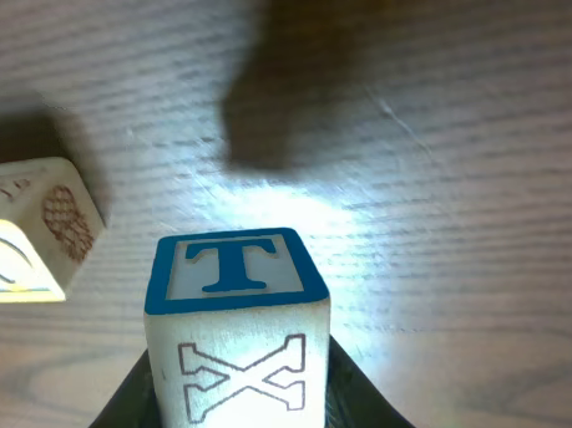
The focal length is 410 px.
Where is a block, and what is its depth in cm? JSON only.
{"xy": [238, 299], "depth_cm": 6.7}
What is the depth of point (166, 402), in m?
0.07
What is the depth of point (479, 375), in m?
0.15
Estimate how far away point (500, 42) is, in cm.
8.3
